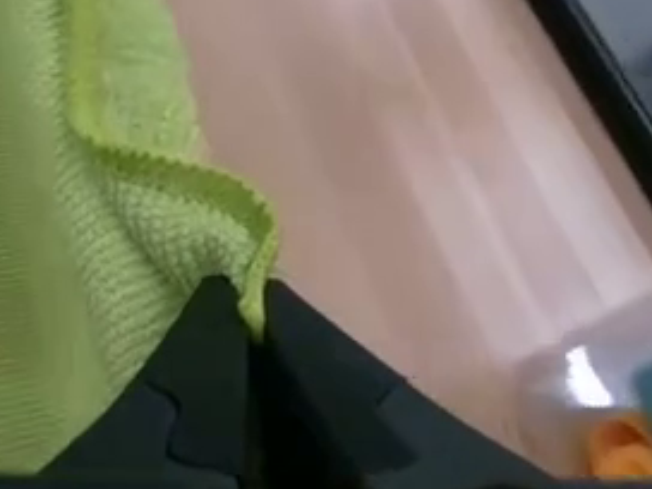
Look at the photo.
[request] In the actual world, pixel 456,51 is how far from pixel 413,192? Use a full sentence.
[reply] Going straight from pixel 456,51 to pixel 413,192 covers 13.0 cm.
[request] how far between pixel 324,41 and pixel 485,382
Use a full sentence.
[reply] Going straight from pixel 324,41 to pixel 485,382 covers 16.3 cm.
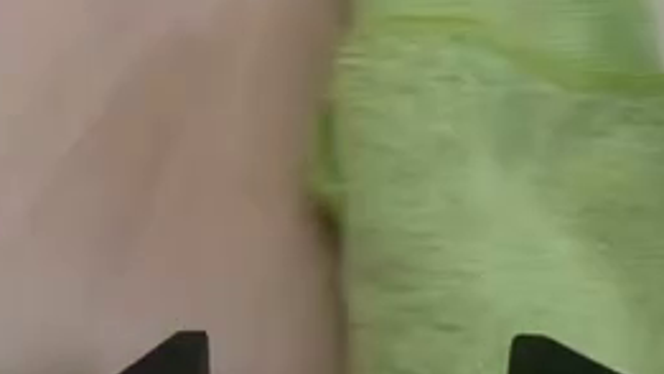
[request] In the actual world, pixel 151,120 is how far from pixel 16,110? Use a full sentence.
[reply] Going straight from pixel 151,120 to pixel 16,110 covers 2.2 cm.
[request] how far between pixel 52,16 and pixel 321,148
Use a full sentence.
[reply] Going straight from pixel 52,16 to pixel 321,148 covers 5.2 cm.
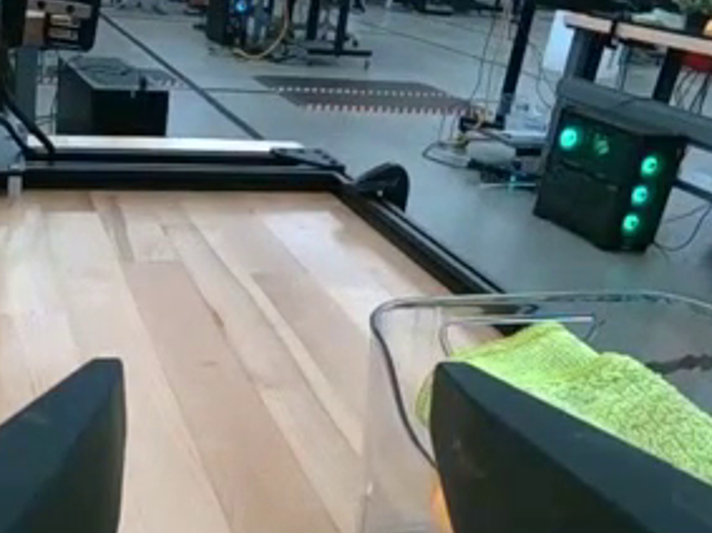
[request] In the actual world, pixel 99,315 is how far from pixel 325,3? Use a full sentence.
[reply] Going straight from pixel 99,315 to pixel 325,3 covers 511.1 cm.
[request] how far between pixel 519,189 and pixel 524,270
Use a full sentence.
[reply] Going straight from pixel 519,189 to pixel 524,270 covers 108.4 cm.
